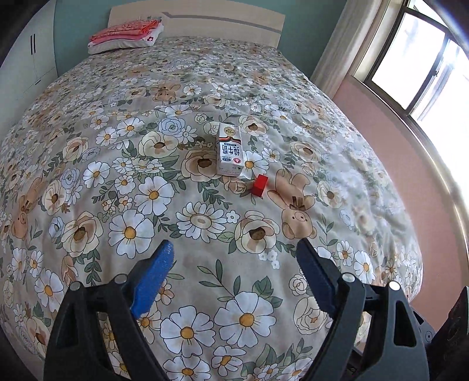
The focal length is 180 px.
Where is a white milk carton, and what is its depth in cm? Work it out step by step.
Position in the image: (230, 149)
Endpoints: (216, 149), (243, 149)
Size in the image = 243 − 216 = 27 px
Physical size ≈ 5.4 cm
Depth = focal length × physical size ÷ size in the image = 180 × 5.4 ÷ 27 = 36.0 cm
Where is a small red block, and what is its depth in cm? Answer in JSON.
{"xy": [260, 185], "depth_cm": 33.1}
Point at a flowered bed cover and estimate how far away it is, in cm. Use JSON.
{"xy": [117, 163], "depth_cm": 29.7}
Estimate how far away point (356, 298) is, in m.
0.055
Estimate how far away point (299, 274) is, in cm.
25.6
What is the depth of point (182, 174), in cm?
32.7
